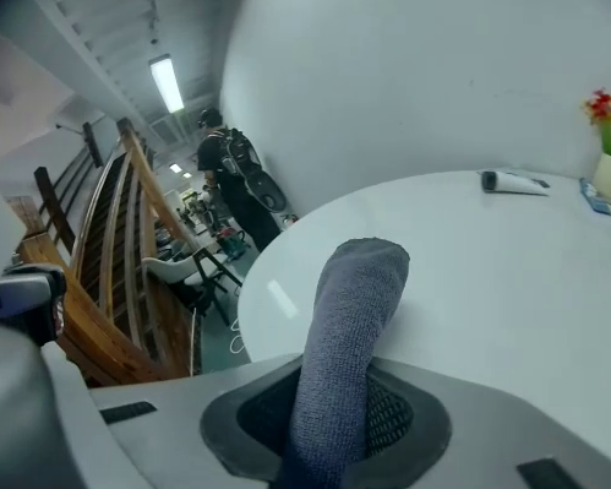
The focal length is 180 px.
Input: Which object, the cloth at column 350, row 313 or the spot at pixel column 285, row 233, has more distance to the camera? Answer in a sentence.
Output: Between the cloth at column 350, row 313 and the spot at pixel column 285, row 233, the one lying at greater depth is the spot at pixel column 285, row 233.
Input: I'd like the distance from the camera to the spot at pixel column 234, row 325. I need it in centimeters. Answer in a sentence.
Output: The spot at pixel column 234, row 325 appears at a camera distance of 141.5 centimeters.
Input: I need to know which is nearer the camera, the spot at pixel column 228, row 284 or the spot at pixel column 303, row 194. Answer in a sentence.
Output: For the spot at pixel column 228, row 284 versus the spot at pixel column 303, row 194, closer to the camera is the spot at pixel column 303, row 194.
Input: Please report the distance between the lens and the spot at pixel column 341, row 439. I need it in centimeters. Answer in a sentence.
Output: Seen from the camera, the spot at pixel column 341, row 439 lies at a depth of 5.4 centimeters.
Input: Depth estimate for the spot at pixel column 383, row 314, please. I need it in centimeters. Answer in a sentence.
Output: Judging by eye, the spot at pixel column 383, row 314 is 8.6 centimeters from the camera.
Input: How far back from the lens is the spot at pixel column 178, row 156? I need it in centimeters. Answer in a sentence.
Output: In camera coordinates, the spot at pixel column 178, row 156 has a depth of 353.9 centimeters.
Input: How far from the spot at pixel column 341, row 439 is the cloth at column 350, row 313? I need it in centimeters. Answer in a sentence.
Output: The 3D distance between the cloth at column 350, row 313 and the spot at pixel column 341, row 439 comes to 5.9 centimeters.
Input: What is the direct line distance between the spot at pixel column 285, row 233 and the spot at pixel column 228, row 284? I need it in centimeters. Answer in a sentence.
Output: From the spot at pixel column 285, row 233 to the spot at pixel column 228, row 284 it is 188.9 centimeters.
